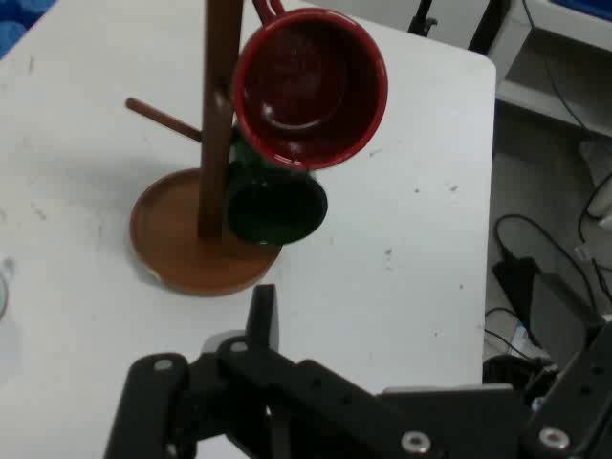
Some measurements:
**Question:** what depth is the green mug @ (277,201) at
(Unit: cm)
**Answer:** 52.6 centimeters

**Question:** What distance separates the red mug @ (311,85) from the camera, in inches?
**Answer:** 16.8 inches

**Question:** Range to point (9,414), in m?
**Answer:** 0.449 meters

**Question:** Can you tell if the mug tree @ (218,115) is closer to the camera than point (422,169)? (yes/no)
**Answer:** yes

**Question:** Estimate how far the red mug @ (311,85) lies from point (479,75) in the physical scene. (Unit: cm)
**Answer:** 47.6 centimeters

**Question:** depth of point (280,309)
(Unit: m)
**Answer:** 0.542 meters

